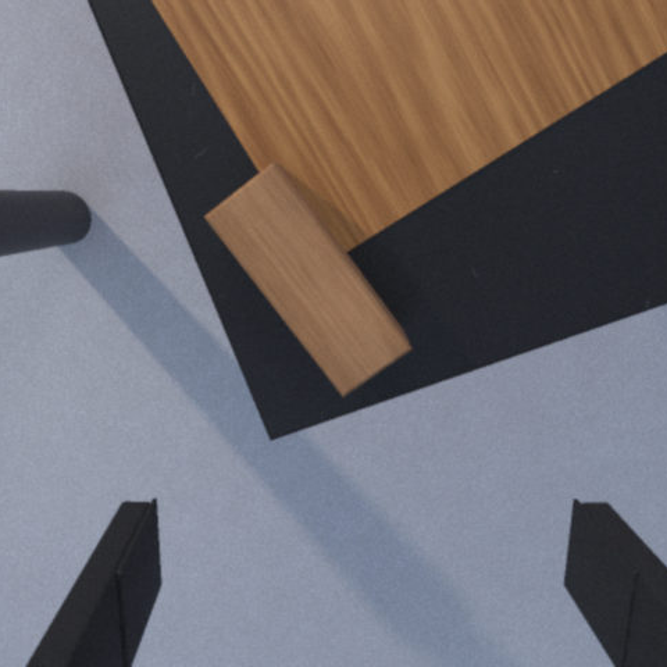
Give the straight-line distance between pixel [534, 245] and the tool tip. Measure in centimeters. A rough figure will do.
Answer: 21 centimetres
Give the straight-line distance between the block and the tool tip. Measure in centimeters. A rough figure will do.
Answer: 15 centimetres
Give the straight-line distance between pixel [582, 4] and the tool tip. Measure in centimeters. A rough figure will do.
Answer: 25 centimetres
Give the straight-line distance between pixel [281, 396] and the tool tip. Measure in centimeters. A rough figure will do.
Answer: 19 centimetres
